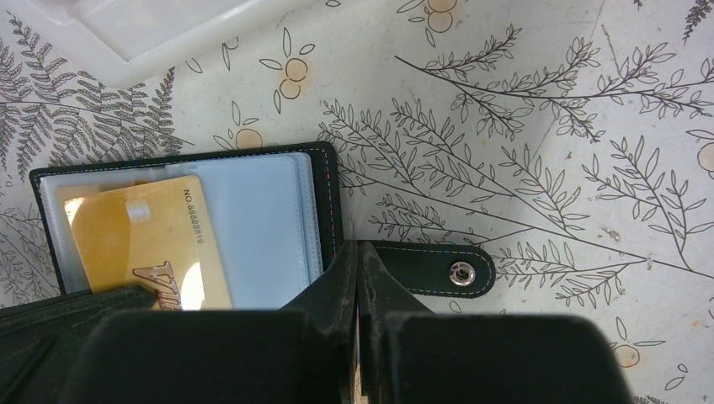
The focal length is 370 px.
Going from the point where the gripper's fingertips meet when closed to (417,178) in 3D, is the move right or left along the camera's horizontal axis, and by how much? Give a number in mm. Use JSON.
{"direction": "right", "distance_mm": 23}

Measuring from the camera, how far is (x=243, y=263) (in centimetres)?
15.5

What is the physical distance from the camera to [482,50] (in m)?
0.129

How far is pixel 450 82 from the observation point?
0.133 meters

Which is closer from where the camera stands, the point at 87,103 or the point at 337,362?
the point at 337,362

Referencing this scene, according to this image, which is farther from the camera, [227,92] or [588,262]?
[227,92]

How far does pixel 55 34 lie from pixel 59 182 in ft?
0.292

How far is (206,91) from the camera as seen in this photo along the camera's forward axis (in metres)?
0.158

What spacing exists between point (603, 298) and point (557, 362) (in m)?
0.129

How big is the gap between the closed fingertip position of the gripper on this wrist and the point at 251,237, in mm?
45

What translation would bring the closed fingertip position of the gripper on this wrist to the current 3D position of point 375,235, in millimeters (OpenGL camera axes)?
(7, 6, -2)

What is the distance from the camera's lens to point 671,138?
0.120m

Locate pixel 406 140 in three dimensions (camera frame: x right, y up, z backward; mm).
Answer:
(18, 26, -141)

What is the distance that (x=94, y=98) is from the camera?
17.2 centimetres

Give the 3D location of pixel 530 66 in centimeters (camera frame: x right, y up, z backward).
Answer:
(5.9, 4.9, -12.6)

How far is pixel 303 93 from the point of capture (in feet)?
0.483

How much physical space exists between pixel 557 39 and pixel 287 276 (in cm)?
13.3

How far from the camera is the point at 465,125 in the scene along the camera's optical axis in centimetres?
13.5

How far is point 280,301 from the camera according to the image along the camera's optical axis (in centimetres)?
15.5

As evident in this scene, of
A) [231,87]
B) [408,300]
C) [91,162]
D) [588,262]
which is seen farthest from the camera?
[91,162]

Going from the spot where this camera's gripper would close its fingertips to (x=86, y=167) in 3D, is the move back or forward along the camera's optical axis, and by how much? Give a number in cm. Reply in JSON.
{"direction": "forward", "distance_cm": 2.9}

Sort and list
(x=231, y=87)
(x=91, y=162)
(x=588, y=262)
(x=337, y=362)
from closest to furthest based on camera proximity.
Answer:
(x=337, y=362) → (x=588, y=262) → (x=231, y=87) → (x=91, y=162)

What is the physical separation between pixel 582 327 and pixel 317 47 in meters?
0.137

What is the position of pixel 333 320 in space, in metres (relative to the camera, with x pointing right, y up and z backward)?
(-0.006, -0.023, -0.073)

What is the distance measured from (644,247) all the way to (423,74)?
101 mm

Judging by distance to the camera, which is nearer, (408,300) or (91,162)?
(408,300)

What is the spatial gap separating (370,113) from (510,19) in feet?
0.191
